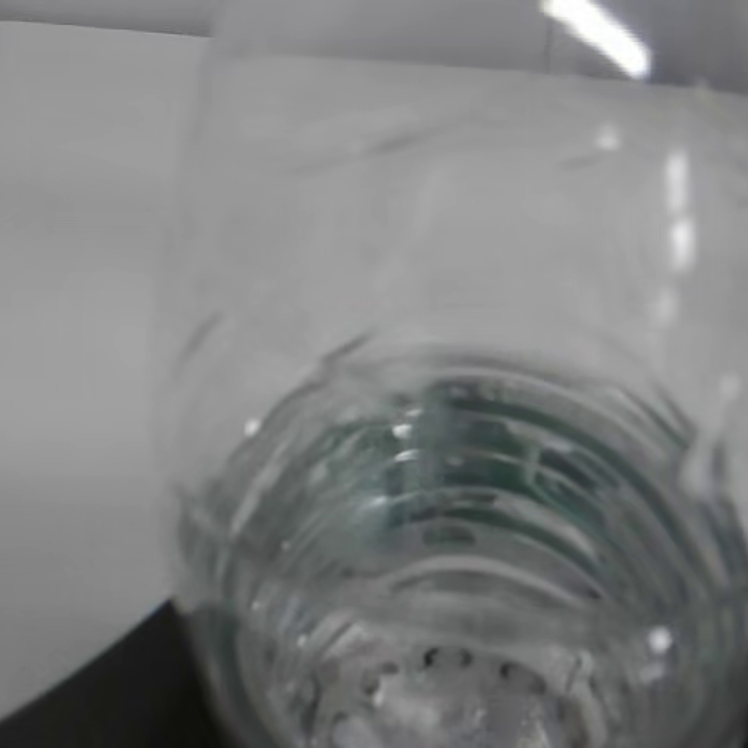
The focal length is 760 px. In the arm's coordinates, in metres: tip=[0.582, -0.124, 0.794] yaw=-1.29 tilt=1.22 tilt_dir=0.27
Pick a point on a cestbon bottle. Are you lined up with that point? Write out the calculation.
Cestbon bottle: pixel (507, 438)
Spot straight below the gripper: (450, 733)
Gap right in the image ~ 0.014 m
Gap up in the image ~ 0.071 m
Image right, in the arm's axes = (cos(yaw), sin(yaw)) = (cos(-1.29), sin(-1.29)) = (0.277, -0.961)
Image up, in the arm's axes = (-sin(yaw), cos(yaw)) = (0.961, 0.277)
Move = gap right * image right + gap up * image up = 0.014 * (0.277, -0.961) + 0.071 * (0.961, 0.277) = (0.072, 0.006) m
Target = tip + move = (0.582, -0.124) + (0.072, 0.006) = (0.654, -0.118) m
Distance to move = sqrt(0.072**2 + 0.006**2) = 0.072 m
Lined up (within 0.02 m)? 0.072 >= 0.02, so no
